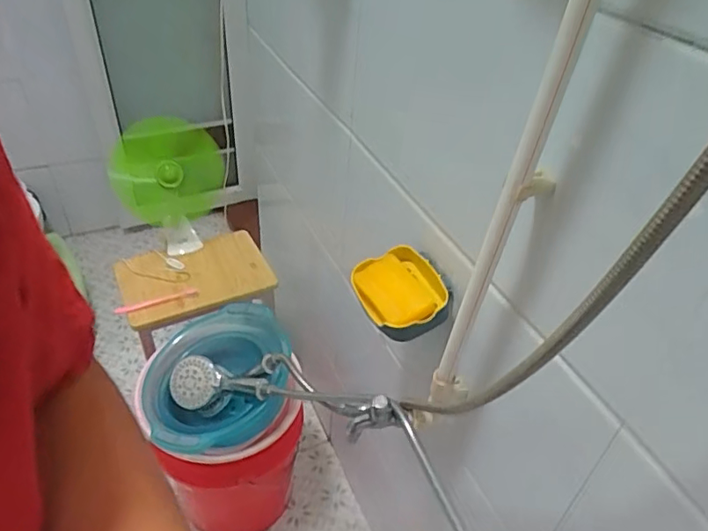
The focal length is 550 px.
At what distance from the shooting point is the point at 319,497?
1388 mm

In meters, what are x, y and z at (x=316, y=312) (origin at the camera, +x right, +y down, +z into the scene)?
(-0.124, 0.153, 1.776)

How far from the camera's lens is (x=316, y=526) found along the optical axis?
1.32 meters

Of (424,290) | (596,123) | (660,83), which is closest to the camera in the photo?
(660,83)

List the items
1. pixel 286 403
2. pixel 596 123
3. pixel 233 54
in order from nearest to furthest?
pixel 596 123
pixel 286 403
pixel 233 54

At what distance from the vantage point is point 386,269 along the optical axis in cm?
72.4

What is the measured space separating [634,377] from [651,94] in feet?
0.82

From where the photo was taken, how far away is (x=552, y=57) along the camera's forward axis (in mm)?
396

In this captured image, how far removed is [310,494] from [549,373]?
100.8 centimetres

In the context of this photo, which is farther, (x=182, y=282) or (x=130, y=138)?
(x=130, y=138)

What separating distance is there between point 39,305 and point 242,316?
0.93 metres

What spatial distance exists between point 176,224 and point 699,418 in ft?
4.25

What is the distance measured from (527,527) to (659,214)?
1.910 ft

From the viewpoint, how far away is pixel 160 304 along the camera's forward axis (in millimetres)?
1243

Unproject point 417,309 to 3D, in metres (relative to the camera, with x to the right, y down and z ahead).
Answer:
(0.079, 0.056, 0.683)

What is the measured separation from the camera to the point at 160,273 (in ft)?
4.42

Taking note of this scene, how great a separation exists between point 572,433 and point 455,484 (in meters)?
0.26

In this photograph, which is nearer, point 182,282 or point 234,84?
point 182,282

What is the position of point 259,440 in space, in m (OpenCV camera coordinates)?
(-0.179, 0.328, 1.028)

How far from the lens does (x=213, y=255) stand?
1430 mm

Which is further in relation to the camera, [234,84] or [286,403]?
[234,84]

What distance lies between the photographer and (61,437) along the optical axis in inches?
11.94

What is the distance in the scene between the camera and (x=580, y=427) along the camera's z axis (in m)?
0.58
